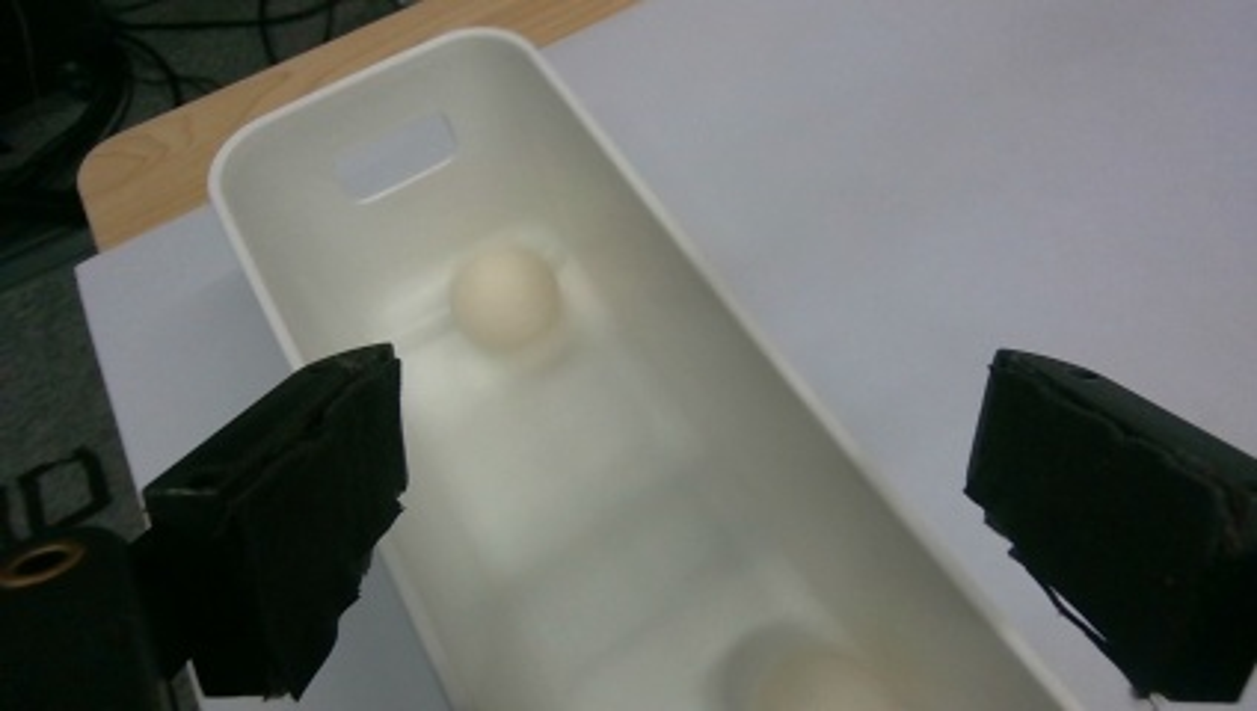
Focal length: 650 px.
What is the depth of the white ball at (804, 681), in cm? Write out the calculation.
Physical size ≈ 3.4 cm
Opposite edges: (760, 681), (879, 681)
Apparent size = 879 - 760 = 119 px
Depth = focal length · physical size / apparent size = 650 · 3.4 / 119 = 18.6 cm
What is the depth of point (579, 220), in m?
0.230
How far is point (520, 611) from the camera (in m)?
0.212
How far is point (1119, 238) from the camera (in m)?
0.261
